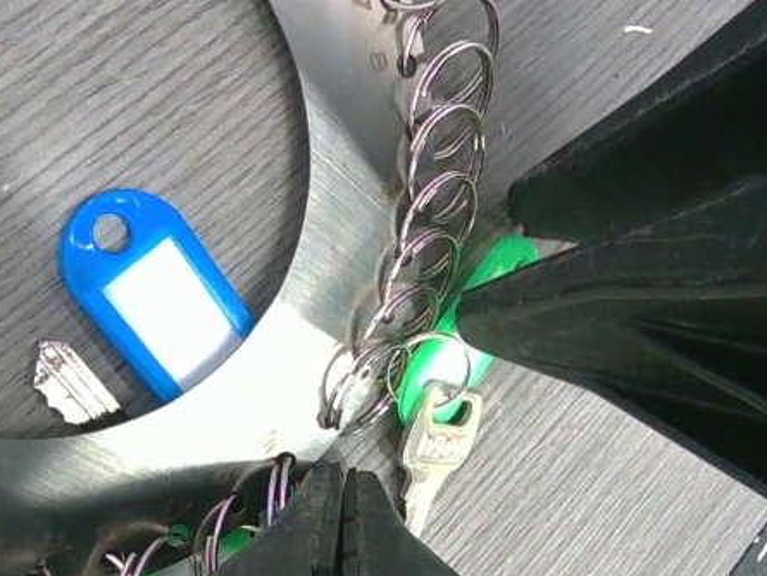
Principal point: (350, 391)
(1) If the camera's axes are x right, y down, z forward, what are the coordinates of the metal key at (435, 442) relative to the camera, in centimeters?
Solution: (1.7, 1.0, 15.2)
